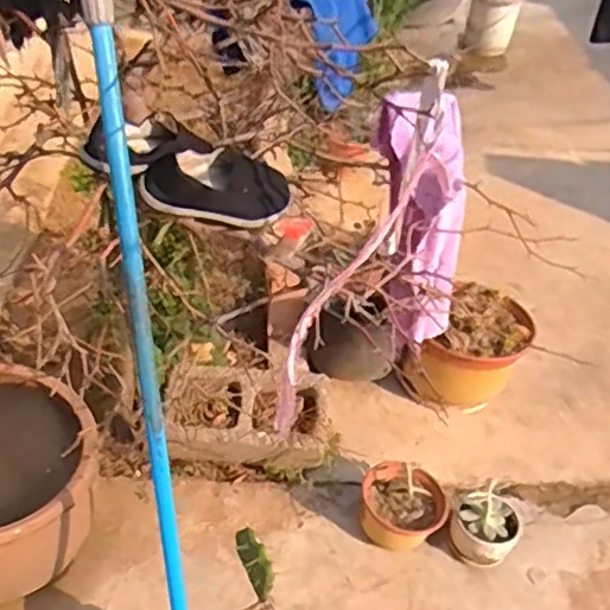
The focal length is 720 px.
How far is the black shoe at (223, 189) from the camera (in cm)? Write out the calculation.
Edges: (143, 172), (290, 203)
Real size parallel to the image plane ≈ 21.6 cm
Size in pixels = √((290 - 143)² + (203 - 172)²) = 150 px
Depth = focal length · real size / size in pixels = 720 · 21.6 / 150 = 103.7 cm
